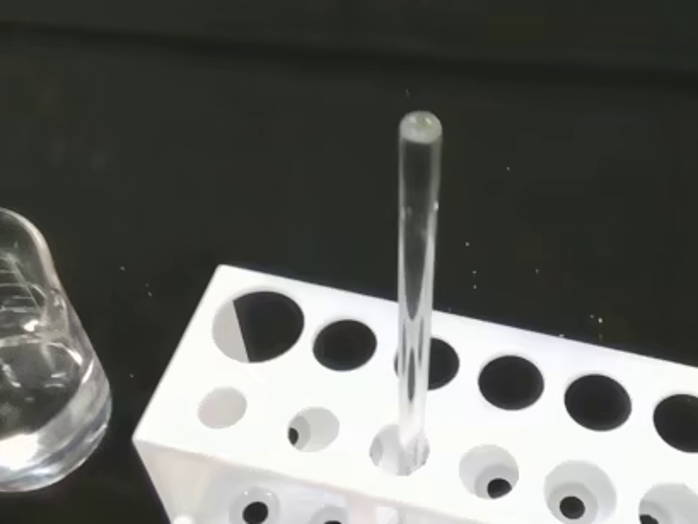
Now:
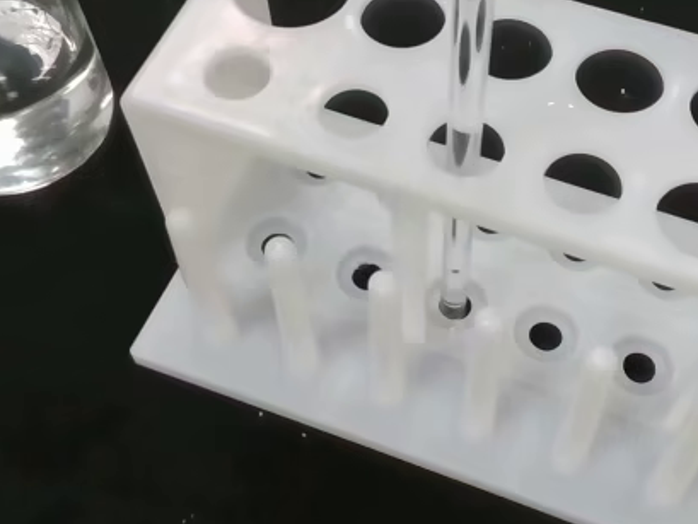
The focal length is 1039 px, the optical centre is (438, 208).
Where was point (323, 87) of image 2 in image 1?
[287, 410]
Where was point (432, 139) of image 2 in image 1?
[374, 443]
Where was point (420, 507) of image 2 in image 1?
out of view
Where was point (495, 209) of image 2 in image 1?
[426, 502]
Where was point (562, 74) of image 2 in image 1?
[467, 379]
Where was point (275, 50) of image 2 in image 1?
[249, 383]
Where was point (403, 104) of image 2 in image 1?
[350, 418]
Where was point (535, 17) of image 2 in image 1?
[445, 334]
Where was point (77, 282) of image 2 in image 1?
out of view
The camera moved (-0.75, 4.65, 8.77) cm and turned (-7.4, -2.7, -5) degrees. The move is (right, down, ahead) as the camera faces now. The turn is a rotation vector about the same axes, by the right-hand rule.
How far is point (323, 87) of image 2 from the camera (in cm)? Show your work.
Match in image 1: (287, 410)
Lens distortion: small
With the camera's turn undone = (287, 410) rotated by (7.4, 2.7, 5) degrees = (328, 261)
Shift in y = 261 - 87 = 174 px
Pixels from centre = 261 - 208 = 53 px
Depth = (focal length × move down - pixels from centre × move ahead) / shift = (1039 × 4.65 - 53 × 8.77) / 174 = (4831.35 - 464.81) / 174 = 4366.54 / 174 = 25.1 cm
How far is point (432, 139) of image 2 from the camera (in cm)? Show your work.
Match in image 1: (374, 443)
Lens distortion: small
With the camera's turn undone = (374, 443) rotated by (7.4, 2.7, 5) degrees = (410, 301)
Shift in y = 301 - 139 = 162 px
Pixels from centre = 301 - 208 = 93 px
Depth = (focal length × move down - pixels from centre × move ahead) / shift = (1039 × 4.65 - 93 × 8.77) / 162 = (4831.35 - 815.61) / 162 = 4015.74 / 162 = 24.8 cm
